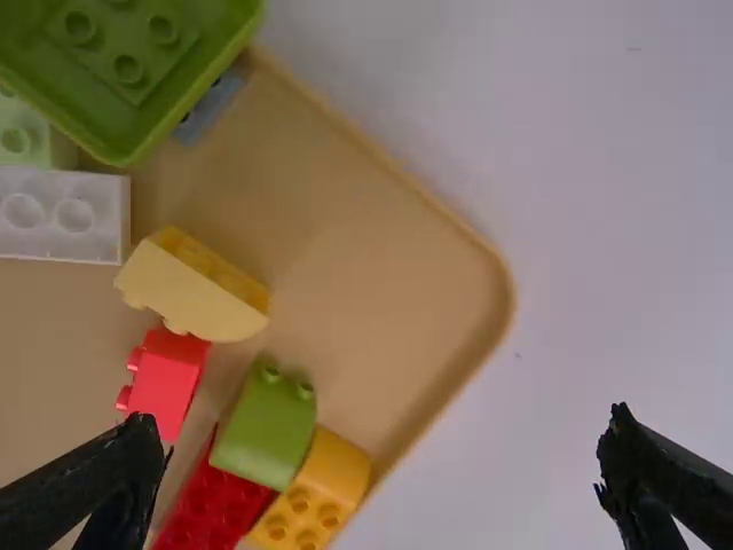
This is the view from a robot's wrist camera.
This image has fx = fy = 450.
Q1. Quick one: the pale yellow sloped block seen at (195,285) narrower than 1 cm?
A1. no

Q2. Move the pale yellow sloped block seen at (195,285), not the camera: which way, horizontally, gets it centred in the image?
A2. right

Q3. Relative to the white block seen at (62,218), where is the orange block seen at (315,493) along the camera's left/right, up/down and forward/back axes? Roughly is fine.
A3. right 8 cm, down 12 cm, forward 4 cm

Q4. I'm trying to figure out the layout here. Is the white block seen at (62,218) on the left or the right of the dark red block seen at (212,505) in the photo?
A4. left

Q5. To get to the white block seen at (62,218) in this view, which way must the green curved block seen at (265,430) slide, left or right?
A5. left

